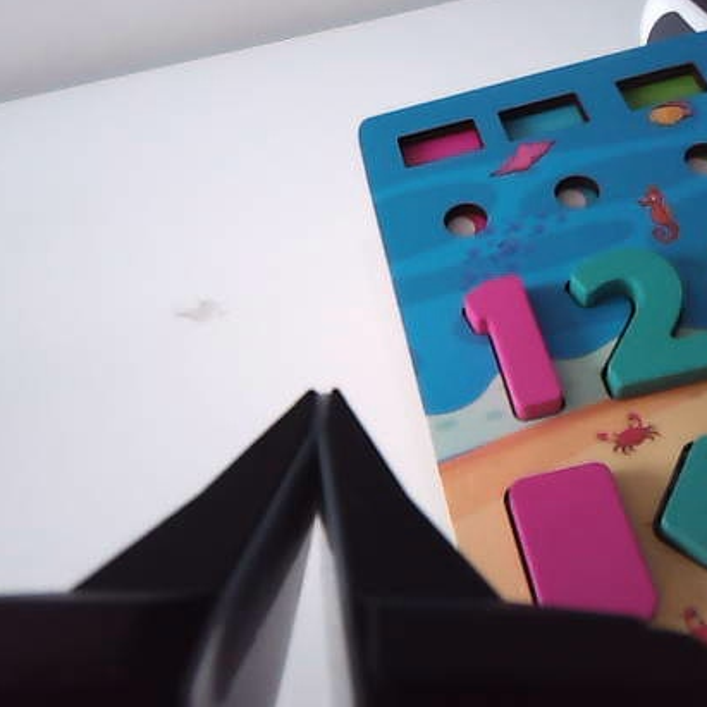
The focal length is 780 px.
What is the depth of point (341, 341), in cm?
26.6
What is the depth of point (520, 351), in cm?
19.2
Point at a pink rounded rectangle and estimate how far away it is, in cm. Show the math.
Pixel: (582, 539)
Opposite edges: (525, 567), (635, 534)
Apparent span = sqrt((635 - 525)^2 + (567 - 534)^2) = 115 px
Actual span: about 2.4 cm
Depth = focal length * actual span / apparent span = 780 * 2.4 / 115 = 16.3 cm
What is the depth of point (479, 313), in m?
0.201
